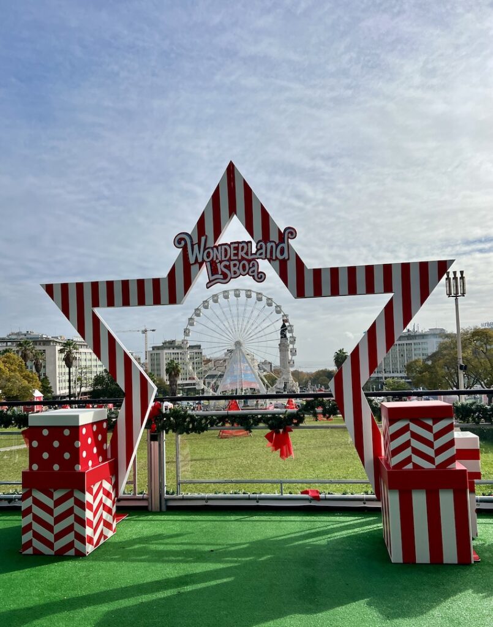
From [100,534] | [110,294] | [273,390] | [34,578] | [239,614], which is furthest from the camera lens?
[273,390]

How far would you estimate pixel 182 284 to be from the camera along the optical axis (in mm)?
5223

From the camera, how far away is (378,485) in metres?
4.59

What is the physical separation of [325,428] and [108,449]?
236cm

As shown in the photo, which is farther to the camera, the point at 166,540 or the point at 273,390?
the point at 273,390

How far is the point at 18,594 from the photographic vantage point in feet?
11.1

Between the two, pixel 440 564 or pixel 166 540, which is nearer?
pixel 440 564

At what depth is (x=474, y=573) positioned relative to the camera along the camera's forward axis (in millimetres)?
3525

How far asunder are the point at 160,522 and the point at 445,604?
2.97 metres

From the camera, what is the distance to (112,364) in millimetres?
5270

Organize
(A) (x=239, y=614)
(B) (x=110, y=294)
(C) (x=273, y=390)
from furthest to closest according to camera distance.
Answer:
(C) (x=273, y=390), (B) (x=110, y=294), (A) (x=239, y=614)

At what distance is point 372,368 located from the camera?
15.9ft

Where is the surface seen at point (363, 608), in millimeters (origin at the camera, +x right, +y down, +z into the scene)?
(727, 1836, 3025)

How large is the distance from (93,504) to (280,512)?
205 centimetres

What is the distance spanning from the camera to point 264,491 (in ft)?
19.3

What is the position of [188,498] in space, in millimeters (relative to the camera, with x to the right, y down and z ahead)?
(-666, 2112, 5570)

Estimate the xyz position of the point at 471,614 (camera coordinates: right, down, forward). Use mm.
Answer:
(1344, 1795, 2904)

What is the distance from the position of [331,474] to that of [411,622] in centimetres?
305

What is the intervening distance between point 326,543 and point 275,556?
1.84ft

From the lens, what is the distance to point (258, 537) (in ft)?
14.8

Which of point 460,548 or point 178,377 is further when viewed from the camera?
point 178,377

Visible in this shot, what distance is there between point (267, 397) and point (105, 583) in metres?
2.30

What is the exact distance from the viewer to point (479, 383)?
4325 centimetres
